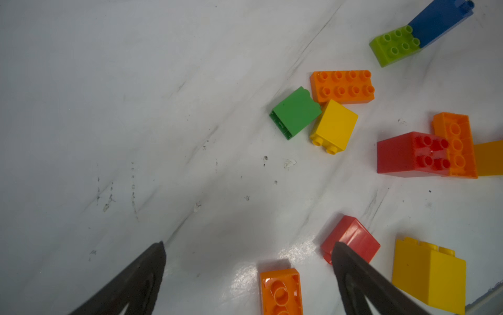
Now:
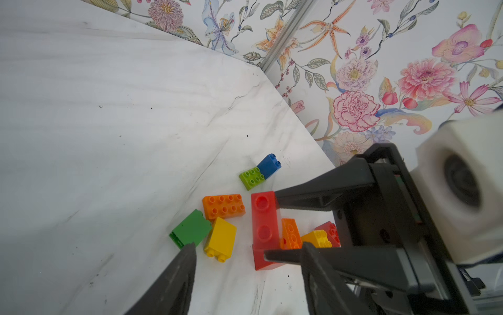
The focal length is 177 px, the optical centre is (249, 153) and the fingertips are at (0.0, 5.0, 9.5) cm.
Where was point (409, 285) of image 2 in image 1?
out of view
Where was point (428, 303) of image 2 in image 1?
out of view
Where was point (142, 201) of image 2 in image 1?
[240, 75]
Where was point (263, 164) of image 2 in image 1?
[423, 18]
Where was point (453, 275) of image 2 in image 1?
out of view
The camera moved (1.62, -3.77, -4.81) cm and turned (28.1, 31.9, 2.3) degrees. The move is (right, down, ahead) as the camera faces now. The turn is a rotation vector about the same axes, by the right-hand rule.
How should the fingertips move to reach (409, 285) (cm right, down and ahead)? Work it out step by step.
Same point in image 1: out of view, so can't triangulate
Estimated depth ≈ 8.7 cm
Right of the camera ≈ 7.9 cm
Down from the camera ≈ 6.1 cm
From the fingertips = (right, down, depth) - fingertips = (7.9, 6.1, 8.7) - (0.0, 5.0, 9.5) = (7.9, 1.1, -0.8) cm
If I closed now, would that point be between the fingertips? no
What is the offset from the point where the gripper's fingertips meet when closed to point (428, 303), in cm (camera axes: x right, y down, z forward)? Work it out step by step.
Same point in image 1: out of view, so can't triangulate
Estimated depth ≈ 9.3 cm
Right of the camera ≈ 9.4 cm
Down from the camera ≈ 7.5 cm
From the fingertips = (right, down, depth) - fingertips = (9.4, 7.5, 9.3) - (0.0, 5.0, 9.5) = (9.4, 2.5, -0.2) cm
If I closed now, would that point be between the fingertips? no
